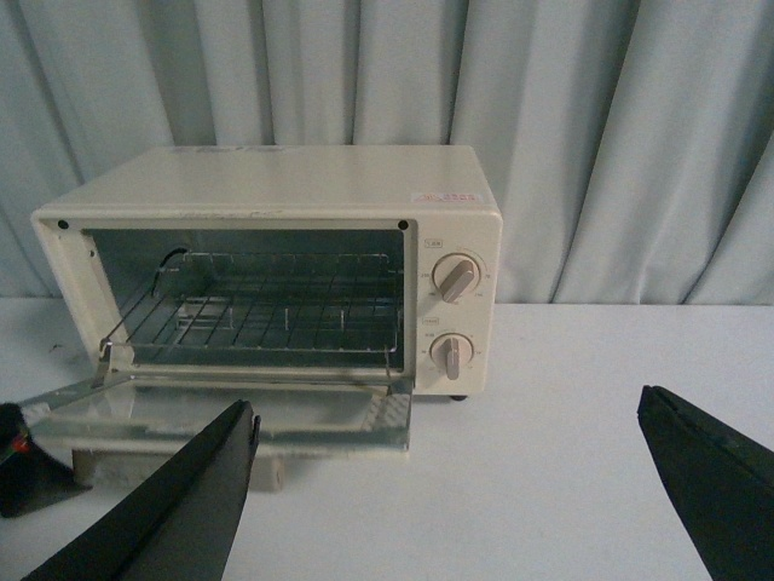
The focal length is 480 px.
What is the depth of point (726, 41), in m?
0.446
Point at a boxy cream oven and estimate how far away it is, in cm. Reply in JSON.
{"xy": [312, 283], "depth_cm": 58.0}
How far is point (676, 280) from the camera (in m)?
0.618
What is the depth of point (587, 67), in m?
0.481
